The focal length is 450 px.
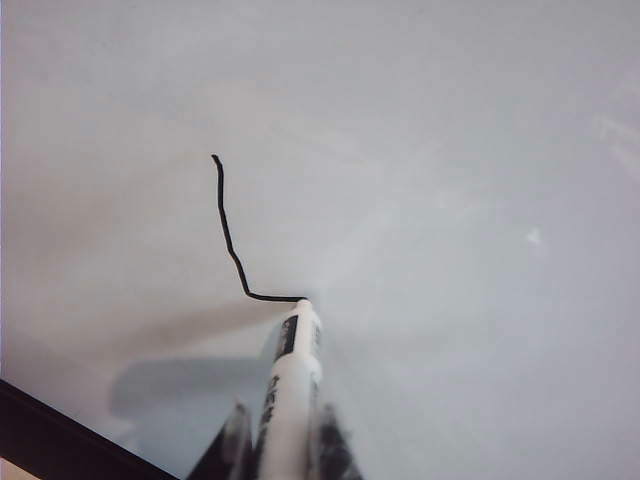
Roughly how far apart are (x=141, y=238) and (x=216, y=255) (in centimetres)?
3.7

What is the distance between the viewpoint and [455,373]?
18.6 cm

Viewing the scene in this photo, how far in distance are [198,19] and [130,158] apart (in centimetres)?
6.4

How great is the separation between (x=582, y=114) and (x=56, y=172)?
20.4 cm

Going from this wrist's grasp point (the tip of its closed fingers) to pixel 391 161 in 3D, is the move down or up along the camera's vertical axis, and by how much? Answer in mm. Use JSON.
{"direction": "up", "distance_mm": 63}

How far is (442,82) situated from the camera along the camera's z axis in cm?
13.8

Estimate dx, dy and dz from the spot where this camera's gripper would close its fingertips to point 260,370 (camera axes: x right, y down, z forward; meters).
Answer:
(-0.023, 0.027, 0.124)

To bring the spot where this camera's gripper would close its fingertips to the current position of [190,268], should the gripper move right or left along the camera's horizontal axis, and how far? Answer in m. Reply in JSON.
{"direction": "left", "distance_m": 0.051}

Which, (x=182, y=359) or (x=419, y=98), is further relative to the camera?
(x=182, y=359)

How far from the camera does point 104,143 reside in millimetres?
185

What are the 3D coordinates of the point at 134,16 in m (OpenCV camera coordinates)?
(-0.066, -0.077, 0.158)

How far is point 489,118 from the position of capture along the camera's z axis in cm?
13.9

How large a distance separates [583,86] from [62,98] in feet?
0.607

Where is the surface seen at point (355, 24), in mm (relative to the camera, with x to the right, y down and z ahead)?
(9, -65, 138)

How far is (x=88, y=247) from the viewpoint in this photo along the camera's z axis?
21.5cm

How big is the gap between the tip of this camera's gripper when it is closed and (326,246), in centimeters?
8.8

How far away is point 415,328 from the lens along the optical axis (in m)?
0.182

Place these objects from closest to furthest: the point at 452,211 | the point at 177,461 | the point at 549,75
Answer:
1. the point at 549,75
2. the point at 452,211
3. the point at 177,461

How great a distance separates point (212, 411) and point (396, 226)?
15.3 centimetres

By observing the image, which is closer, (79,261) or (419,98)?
(419,98)

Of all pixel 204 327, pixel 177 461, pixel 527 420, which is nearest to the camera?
pixel 527 420

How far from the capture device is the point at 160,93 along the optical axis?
0.168 meters

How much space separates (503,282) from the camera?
16.2 centimetres

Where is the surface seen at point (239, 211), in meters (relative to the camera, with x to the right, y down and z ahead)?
(-0.034, -0.011, 0.182)

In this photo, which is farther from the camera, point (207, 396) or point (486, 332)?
point (207, 396)

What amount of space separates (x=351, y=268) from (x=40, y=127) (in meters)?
0.143

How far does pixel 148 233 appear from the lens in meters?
0.201
